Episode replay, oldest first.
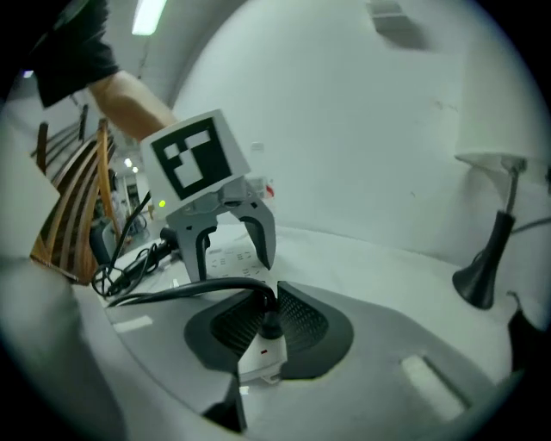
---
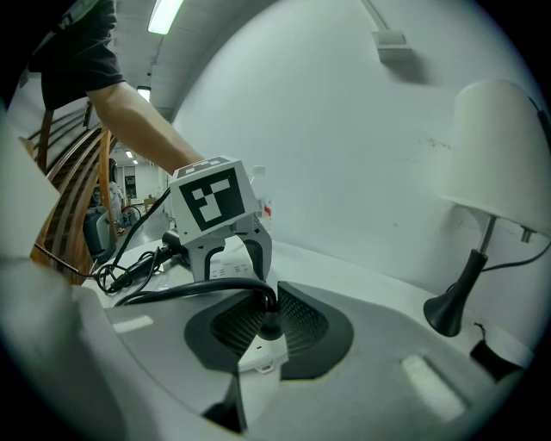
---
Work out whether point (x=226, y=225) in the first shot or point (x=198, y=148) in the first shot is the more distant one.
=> Of point (x=226, y=225) in the first shot and point (x=198, y=148) in the first shot, the more remote from the camera is point (x=226, y=225) in the first shot.
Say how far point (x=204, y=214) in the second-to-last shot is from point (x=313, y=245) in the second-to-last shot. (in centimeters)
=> A string stretched from point (x=204, y=214) in the second-to-last shot to point (x=313, y=245) in the second-to-last shot would measure 23.2 cm.
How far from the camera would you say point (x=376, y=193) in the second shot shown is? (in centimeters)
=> The camera is separated from point (x=376, y=193) in the second shot shown by 24.4 cm.
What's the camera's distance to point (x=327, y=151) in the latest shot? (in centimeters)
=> Point (x=327, y=151) in the latest shot is at a depth of 29.8 cm.
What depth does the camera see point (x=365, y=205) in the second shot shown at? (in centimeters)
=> Point (x=365, y=205) in the second shot shown has a depth from the camera of 26.4 cm.
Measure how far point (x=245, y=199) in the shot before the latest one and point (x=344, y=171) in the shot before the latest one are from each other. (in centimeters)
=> The estimated distance from point (x=344, y=171) in the shot before the latest one to point (x=245, y=199) in the shot before the latest one is 23.7 cm.
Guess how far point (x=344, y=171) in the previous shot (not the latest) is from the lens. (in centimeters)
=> Looking through the camera, point (x=344, y=171) in the previous shot (not the latest) is about 26.4 cm away.
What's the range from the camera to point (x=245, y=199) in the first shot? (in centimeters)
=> From the lens, point (x=245, y=199) in the first shot is about 16.0 cm away.
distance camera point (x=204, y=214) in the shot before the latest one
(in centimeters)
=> Judging by eye, point (x=204, y=214) in the shot before the latest one is 13.8 cm from the camera.
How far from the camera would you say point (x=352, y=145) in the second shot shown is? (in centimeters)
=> Point (x=352, y=145) in the second shot shown is at a depth of 25.5 cm.
